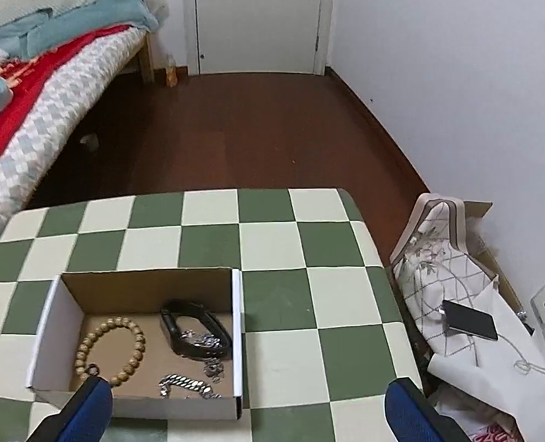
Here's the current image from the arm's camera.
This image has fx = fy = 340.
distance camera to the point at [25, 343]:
28.9 centimeters
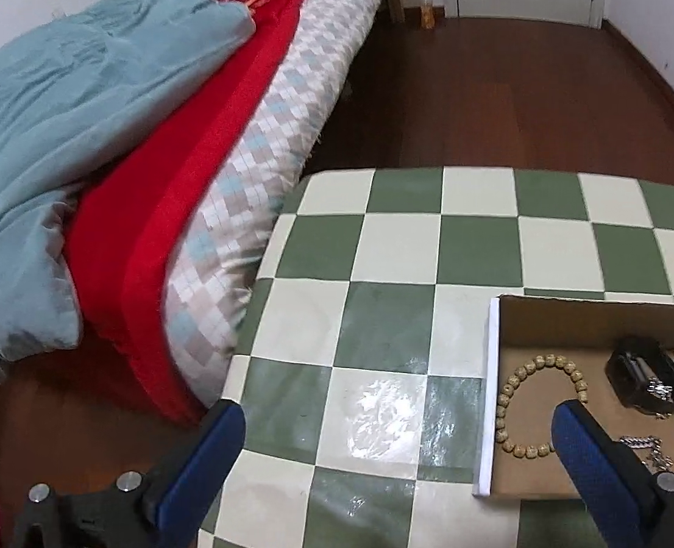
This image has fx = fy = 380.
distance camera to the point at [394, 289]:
32.1 centimeters
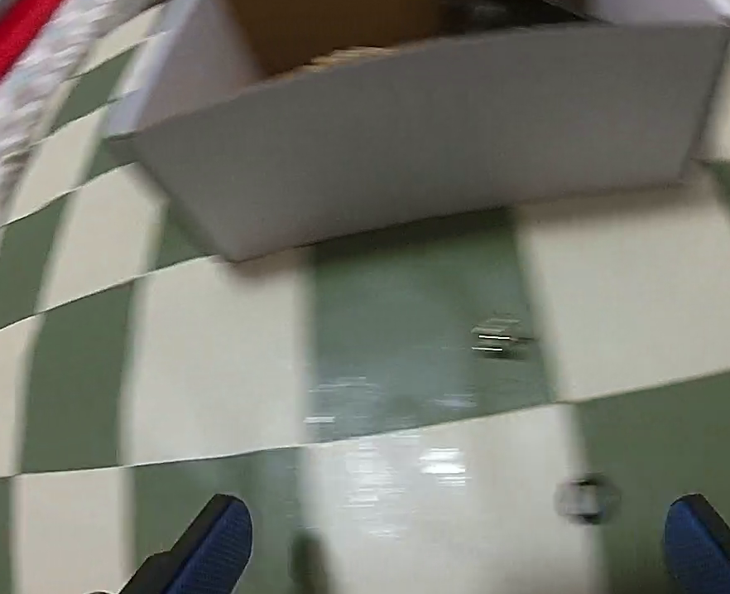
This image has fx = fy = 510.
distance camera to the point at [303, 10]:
21.6 centimeters
